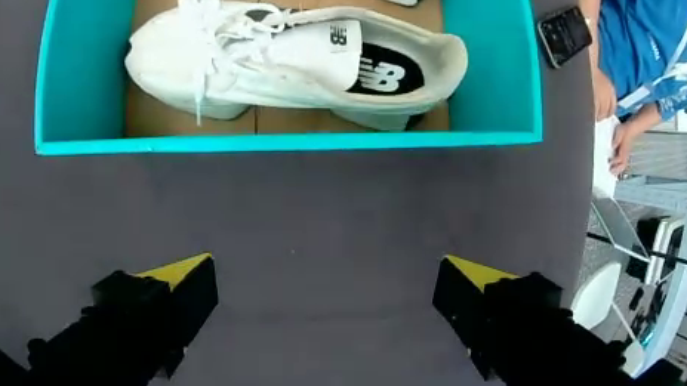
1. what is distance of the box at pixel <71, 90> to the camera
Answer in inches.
Maybe 7.3 in.
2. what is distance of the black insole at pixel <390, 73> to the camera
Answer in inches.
Maybe 10.7 in.
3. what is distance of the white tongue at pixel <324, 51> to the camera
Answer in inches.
Maybe 8.2 in.
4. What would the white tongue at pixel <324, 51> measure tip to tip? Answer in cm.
It comes to about 6.3 cm.
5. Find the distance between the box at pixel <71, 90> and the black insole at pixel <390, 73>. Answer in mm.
Estimated: 276 mm.
